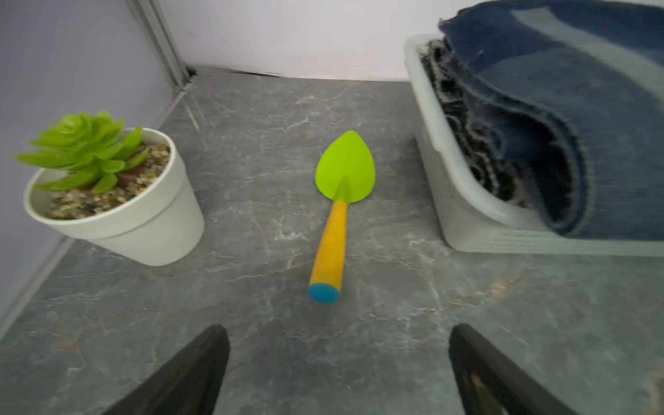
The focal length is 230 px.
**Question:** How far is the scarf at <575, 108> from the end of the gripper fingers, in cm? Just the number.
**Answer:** 14.2

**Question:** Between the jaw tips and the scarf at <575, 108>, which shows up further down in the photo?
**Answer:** the jaw tips

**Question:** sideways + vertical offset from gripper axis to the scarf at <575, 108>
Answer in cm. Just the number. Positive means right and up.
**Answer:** 10.8, 7.7

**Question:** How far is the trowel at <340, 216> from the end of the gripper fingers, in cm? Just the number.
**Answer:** 14.2

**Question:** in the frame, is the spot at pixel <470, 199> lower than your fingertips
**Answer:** no

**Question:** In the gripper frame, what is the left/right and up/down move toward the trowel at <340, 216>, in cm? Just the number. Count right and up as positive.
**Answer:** 0.6, -2.6

